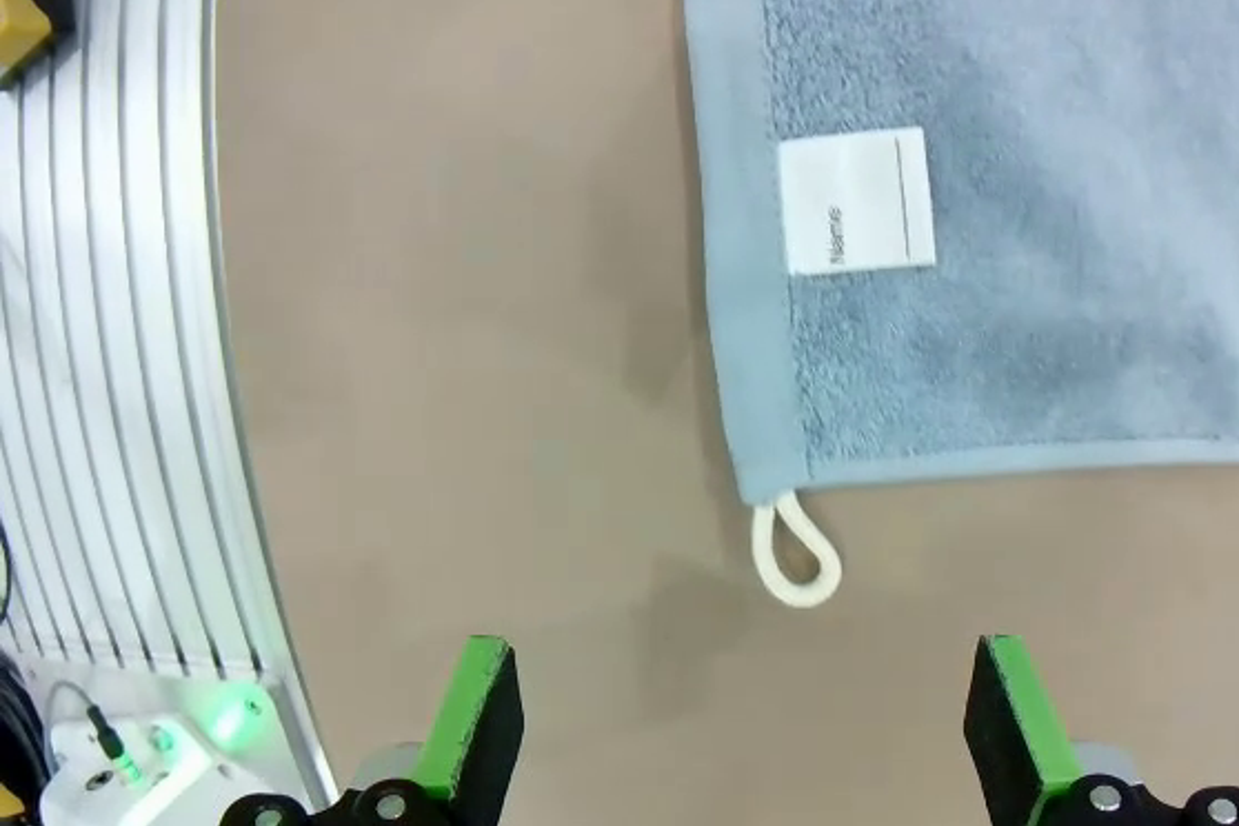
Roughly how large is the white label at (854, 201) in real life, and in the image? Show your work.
Physical size ≈ 3.5 cm
Endpoints: (781, 208), (930, 195)
Size in pixels = √((930 - 781)² + (208 - 195)²) = 150 px
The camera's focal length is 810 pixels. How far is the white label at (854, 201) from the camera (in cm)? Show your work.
Distance = focal length × physical size / size in pixels = 810 × 3.5 / 150 = 18.9 cm
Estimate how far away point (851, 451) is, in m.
0.20
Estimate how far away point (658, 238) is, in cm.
18.4
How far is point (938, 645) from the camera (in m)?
0.21
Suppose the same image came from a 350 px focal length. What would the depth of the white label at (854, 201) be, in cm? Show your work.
Distance = focal length × physical size / size in pixels = 350 × 3.5 / 150 = 8.2 cm
